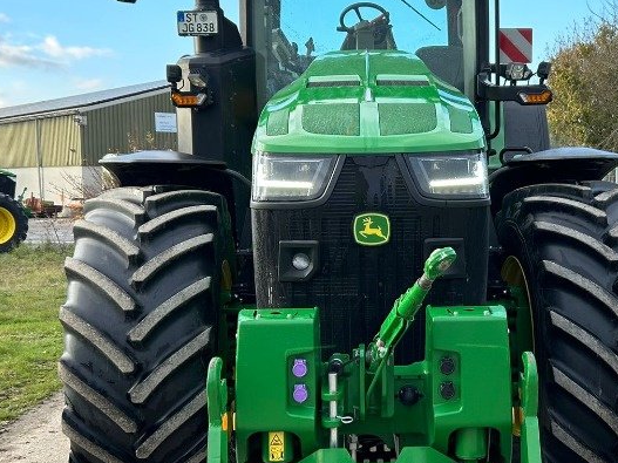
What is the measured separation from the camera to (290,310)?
2894mm

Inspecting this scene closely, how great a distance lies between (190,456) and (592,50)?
81.4 feet

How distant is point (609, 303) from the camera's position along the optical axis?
3088mm

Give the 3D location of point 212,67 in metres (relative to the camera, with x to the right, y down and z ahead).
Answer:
(-0.47, -0.82, 4.29)

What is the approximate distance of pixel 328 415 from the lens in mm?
2817

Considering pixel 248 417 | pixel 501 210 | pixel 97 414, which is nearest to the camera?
pixel 248 417

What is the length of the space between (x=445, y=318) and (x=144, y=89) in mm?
42658

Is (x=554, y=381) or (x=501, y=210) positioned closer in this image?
(x=554, y=381)

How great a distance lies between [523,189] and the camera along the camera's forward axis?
3.81m

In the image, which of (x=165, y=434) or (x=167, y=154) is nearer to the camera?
(x=165, y=434)

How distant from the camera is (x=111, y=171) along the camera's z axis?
4.07 m

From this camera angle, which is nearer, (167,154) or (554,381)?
(554,381)

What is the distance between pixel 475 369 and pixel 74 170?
35296 millimetres

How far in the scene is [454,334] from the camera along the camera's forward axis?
8.92 feet

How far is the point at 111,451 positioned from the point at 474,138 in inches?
71.5

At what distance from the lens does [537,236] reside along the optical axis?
3349 millimetres

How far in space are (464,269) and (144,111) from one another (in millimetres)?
37730

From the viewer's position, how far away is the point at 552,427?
3.18 meters

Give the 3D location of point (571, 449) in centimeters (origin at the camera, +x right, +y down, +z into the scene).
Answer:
(104, 86, 321)

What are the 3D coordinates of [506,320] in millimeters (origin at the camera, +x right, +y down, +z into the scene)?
(652, 295, 2714)

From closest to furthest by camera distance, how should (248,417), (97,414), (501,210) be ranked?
(248,417), (97,414), (501,210)

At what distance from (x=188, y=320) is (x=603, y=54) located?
962 inches

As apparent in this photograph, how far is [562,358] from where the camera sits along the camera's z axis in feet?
10.3
